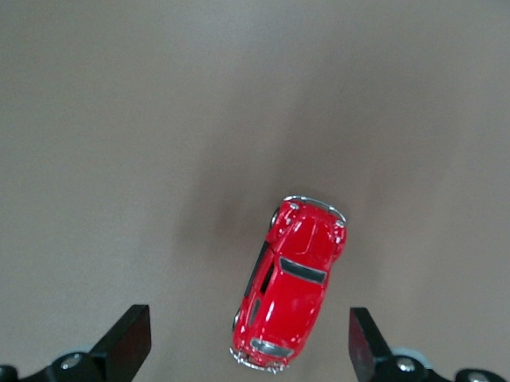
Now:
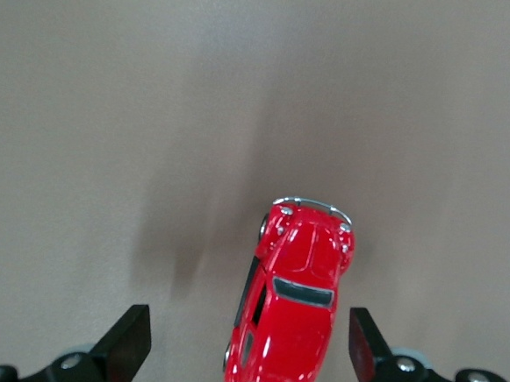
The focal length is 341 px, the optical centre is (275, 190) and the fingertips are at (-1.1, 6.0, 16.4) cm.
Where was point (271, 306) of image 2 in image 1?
[276, 279]
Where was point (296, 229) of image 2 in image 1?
[300, 222]
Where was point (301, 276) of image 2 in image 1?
[302, 258]
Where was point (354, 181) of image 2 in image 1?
[353, 185]
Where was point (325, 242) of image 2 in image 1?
[323, 234]
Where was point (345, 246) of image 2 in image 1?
[338, 238]
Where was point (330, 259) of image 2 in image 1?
[326, 248]
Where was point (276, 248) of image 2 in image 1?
[283, 235]
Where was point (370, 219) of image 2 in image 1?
[365, 218]
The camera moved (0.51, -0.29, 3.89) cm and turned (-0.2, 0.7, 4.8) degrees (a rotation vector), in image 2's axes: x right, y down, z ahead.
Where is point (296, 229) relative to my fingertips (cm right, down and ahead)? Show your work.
Match in image 1: (300, 222)
Lens distortion: small, but the point shifts too little to triangulate reliably
Depth ≈ 15.1 cm
Right of the camera = (x - centre x) × depth / focal length = (296 - 275) × 15.1 / 341 = 0.9 cm
Down from the camera = (y - centre y) × depth / focal length = (229 - 190) × 15.1 / 341 = 1.7 cm
From the fingertips = (right, down, depth) - fingertips = (0.9, 1.7, 15.1) - (-1.1, 6.0, 16.4) = (2.0, -4.3, -1.3) cm
Is that point where the fingertips would close? no
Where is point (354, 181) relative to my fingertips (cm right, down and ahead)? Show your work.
Match in image 1: (353, 185)
Lens distortion: small
Without the rotation = (353, 185) rotated by (0.2, -0.7, -4.8) degrees = (348, 178)
Disparity in x = 348 - 354 = -6 px, too small to triangulate
Depth ≈ 18.4 cm
Right of the camera = (x - centre x) × depth / focal length = (354 - 275) × 18.4 / 341 = 4.3 cm
Down from the camera = (y - centre y) × depth / focal length = (181 - 190) × 18.4 / 341 = -0.5 cm
From the fingertips = (right, down, depth) - fingertips = (4.3, -0.5, 18.4) - (-1.1, 6.0, 16.4) = (5.4, -6.5, 2.0) cm
Is that point where the fingertips would close? no
